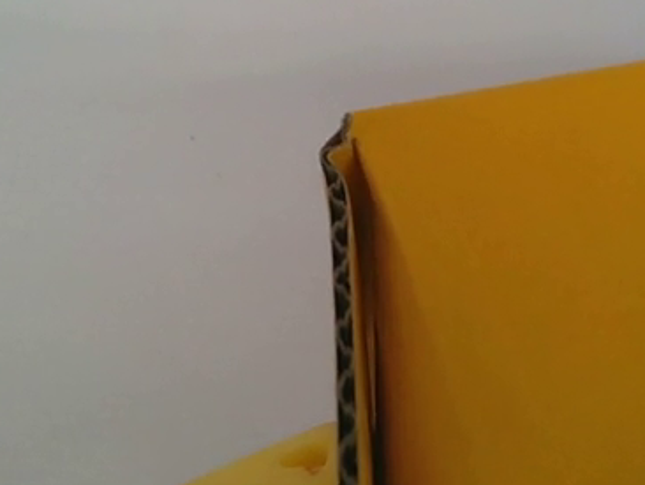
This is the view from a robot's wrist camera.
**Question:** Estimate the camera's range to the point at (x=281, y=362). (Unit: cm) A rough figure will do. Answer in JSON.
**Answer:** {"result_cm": 27}

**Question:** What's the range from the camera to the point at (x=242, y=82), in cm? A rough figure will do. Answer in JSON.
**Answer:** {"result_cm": 34}

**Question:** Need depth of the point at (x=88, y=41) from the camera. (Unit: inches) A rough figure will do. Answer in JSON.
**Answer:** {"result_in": 14}

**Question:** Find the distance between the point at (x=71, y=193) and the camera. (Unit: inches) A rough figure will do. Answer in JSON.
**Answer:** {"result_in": 12}

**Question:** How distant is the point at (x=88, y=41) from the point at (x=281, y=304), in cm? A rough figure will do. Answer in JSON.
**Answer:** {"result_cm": 17}

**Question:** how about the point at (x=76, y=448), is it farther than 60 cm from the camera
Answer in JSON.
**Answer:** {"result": false}

